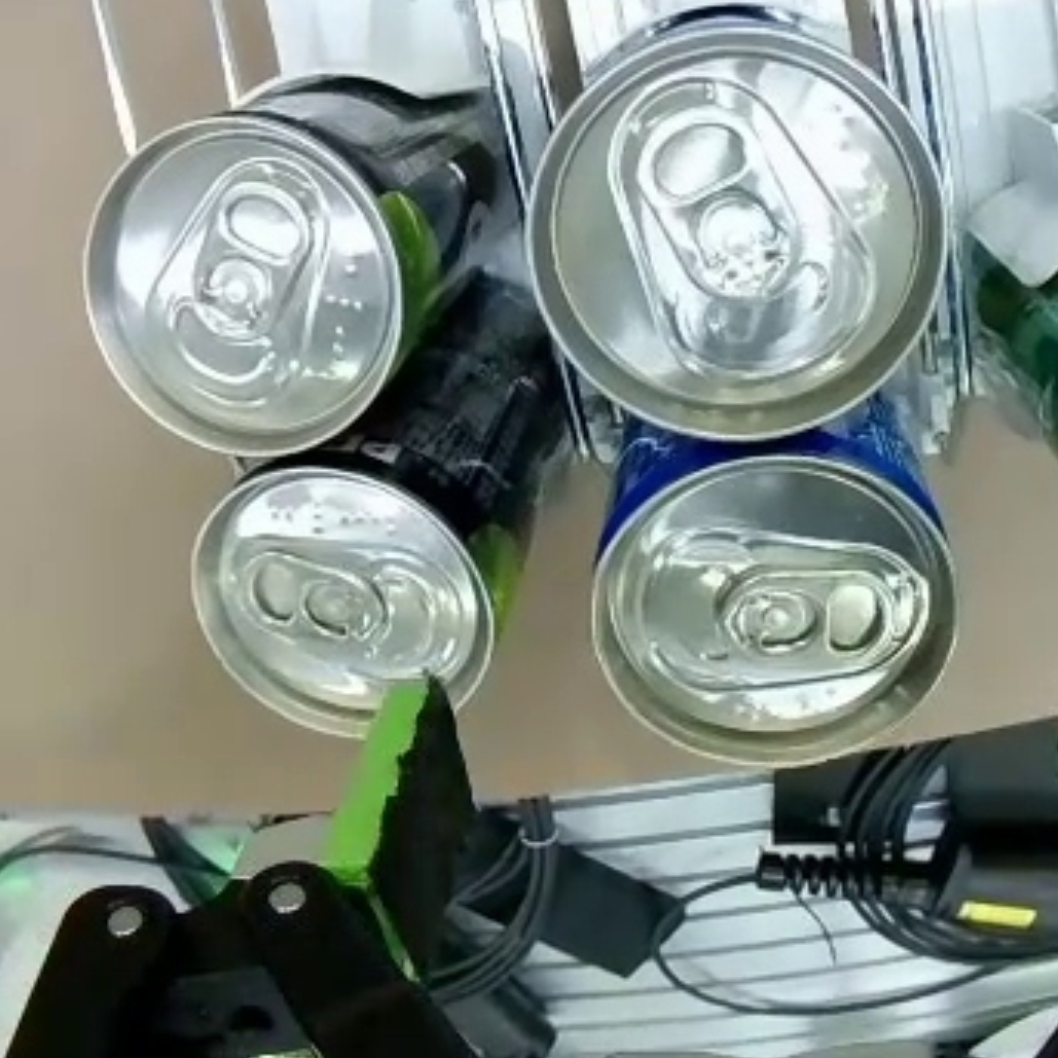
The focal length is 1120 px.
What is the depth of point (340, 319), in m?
0.156
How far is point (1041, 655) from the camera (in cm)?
31.8
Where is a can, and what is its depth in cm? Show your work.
Pixel: (735, 217)
Opposite edges: (587, 377), (882, 83)
Size in pixels = √((882 - 587)² + (377 - 83)²) = 416 px
Actual size ≈ 5.1 cm
Depth = focal length × actual size / size in pixels = 1120 × 5.1 / 416 = 13.7 cm
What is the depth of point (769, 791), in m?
0.519
